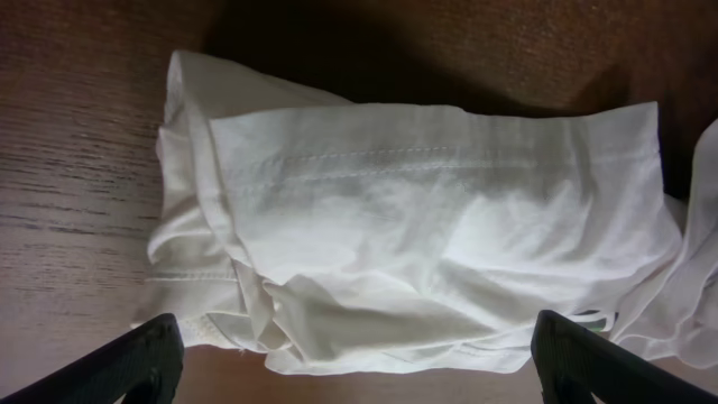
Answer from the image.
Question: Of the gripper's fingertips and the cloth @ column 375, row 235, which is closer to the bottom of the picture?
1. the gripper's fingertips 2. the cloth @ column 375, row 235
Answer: 1.

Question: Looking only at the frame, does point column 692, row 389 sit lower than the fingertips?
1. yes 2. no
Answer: 1.

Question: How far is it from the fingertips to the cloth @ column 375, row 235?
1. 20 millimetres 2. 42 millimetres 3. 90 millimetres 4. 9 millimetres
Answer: 2.

